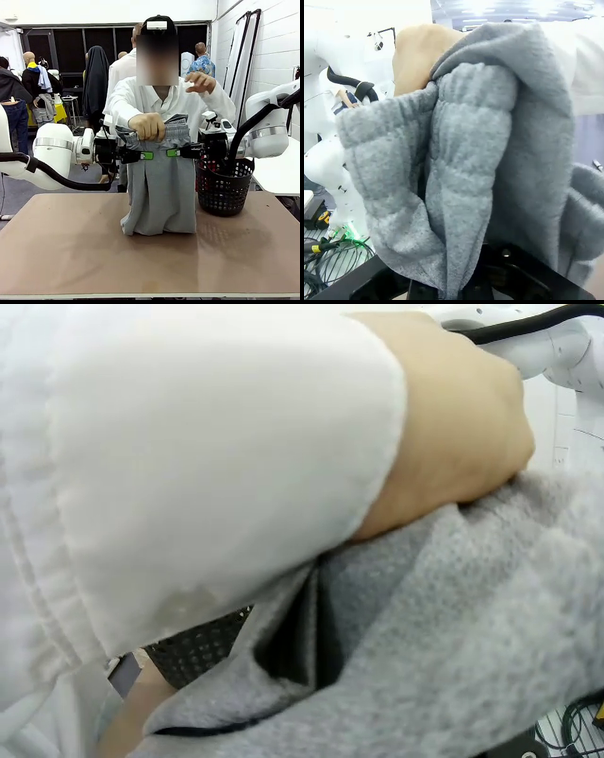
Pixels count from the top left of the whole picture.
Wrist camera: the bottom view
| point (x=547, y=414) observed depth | 50.7 in |
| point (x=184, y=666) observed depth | 18.5 in |
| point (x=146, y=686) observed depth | 20.7 in |
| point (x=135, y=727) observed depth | 17.4 in |
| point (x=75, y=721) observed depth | 15.6 in |
